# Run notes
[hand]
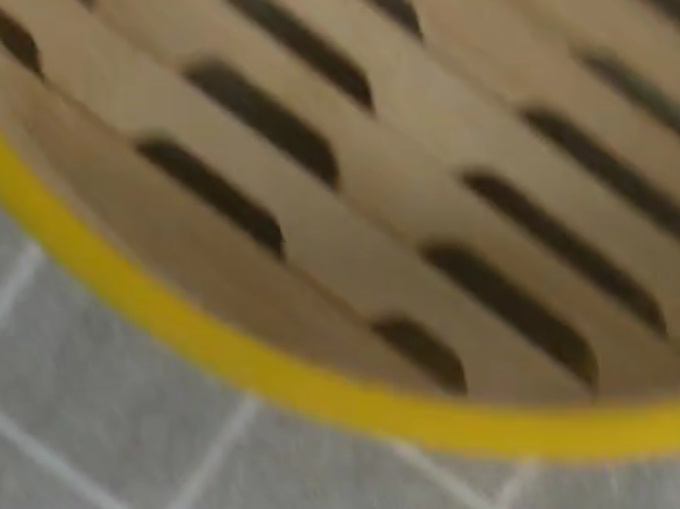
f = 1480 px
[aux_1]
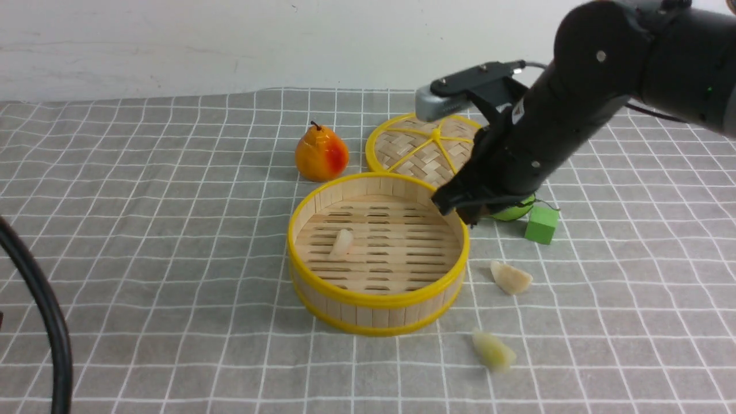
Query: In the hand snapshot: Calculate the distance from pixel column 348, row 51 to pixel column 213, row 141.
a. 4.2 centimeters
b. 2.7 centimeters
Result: b. 2.7 centimeters
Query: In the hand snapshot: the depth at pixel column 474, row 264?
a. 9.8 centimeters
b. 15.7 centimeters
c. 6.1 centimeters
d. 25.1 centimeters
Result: d. 25.1 centimeters
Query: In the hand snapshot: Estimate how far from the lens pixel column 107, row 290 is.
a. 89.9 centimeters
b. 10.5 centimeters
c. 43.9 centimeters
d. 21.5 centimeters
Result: d. 21.5 centimeters
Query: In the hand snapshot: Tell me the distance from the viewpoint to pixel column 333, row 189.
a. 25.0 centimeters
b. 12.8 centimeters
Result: a. 25.0 centimeters
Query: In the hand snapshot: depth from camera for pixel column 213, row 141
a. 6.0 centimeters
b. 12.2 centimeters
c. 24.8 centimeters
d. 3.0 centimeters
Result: c. 24.8 centimeters
